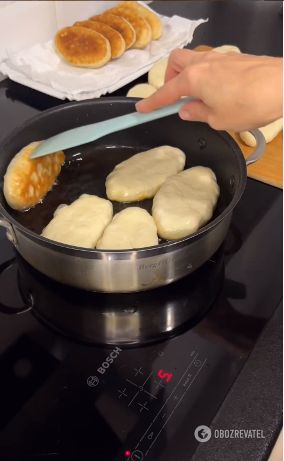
1. Distance of the blue silicone spatula located at [102, 129] relative to the pan handle located at [258, 147]?
Around 18.2 centimeters.
2. From the camera, how far is the blue silicone spatula?
It's 71.0 centimeters away.
